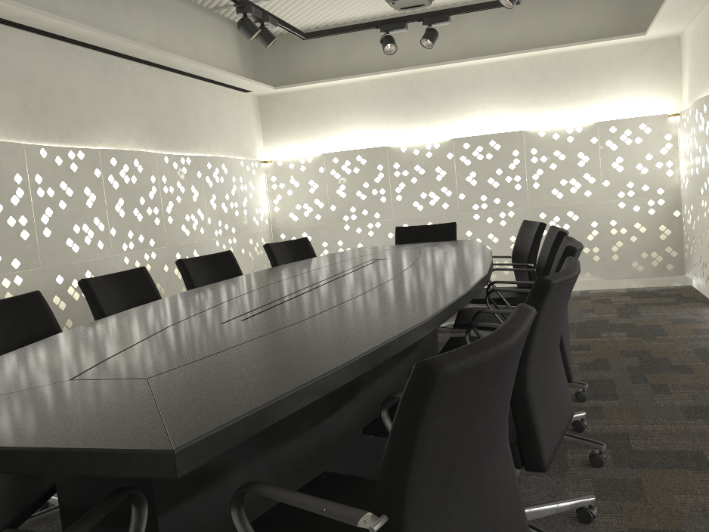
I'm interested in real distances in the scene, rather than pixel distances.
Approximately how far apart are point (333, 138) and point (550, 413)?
4942 millimetres

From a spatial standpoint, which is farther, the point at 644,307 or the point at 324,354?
the point at 644,307

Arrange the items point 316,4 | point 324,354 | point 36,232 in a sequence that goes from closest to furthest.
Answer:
point 324,354 → point 36,232 → point 316,4

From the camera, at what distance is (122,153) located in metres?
4.25

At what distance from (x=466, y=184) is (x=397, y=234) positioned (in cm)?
156

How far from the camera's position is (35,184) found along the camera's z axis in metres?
3.56

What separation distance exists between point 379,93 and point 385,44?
176 cm

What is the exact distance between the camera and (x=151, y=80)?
4.74 meters

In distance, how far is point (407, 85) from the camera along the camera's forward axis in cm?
599

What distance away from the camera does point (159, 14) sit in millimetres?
4880

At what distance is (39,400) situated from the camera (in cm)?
122

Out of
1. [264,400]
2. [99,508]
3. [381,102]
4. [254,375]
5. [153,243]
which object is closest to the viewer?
[99,508]

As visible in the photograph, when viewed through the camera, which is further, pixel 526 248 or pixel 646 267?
pixel 646 267

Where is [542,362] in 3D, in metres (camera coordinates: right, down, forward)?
(0.44, 0.23, 1.57)

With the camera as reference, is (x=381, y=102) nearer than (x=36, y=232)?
No

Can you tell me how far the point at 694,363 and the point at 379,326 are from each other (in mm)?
2381

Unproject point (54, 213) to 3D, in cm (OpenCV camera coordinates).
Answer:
(-163, -29, 368)

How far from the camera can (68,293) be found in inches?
147

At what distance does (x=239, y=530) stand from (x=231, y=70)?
5.44m

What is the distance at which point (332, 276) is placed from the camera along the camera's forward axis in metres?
2.79

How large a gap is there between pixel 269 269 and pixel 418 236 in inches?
55.7

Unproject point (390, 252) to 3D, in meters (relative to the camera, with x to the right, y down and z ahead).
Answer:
(0.20, -0.07, 3.67)

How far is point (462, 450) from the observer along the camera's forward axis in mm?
957
